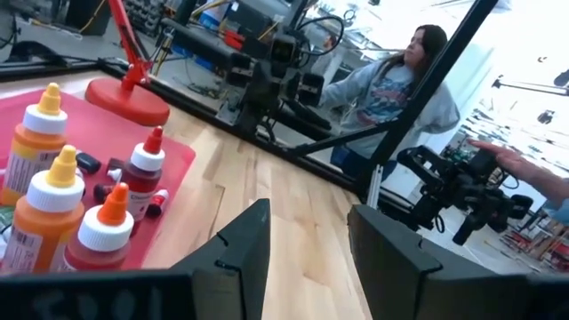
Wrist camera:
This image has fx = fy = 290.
Question: Say the depth of the spot at pixel (192, 112).
Answer: 19.6 inches.

Question: farther from camera: the spot at pixel (383, 276) than the spot at pixel (281, 231)? (yes/no)
Answer: No.

Question: The spot at pixel (425, 293) — depth?
Answer: 2.4 inches.

Question: What depth does the camera see the spot at pixel (120, 146) at?
Answer: 13.2 inches.

Question: How far does the camera sit from the spot at pixel (31, 131)?
Answer: 7.5 inches.

Question: Camera distance of the spot at pixel (109, 206)?
Answer: 6.4 inches.

Question: Taking depth into account, what's the distance between the spot at pixel (109, 206) and the spot at pixel (281, 231)?
Answer: 8.6 inches.

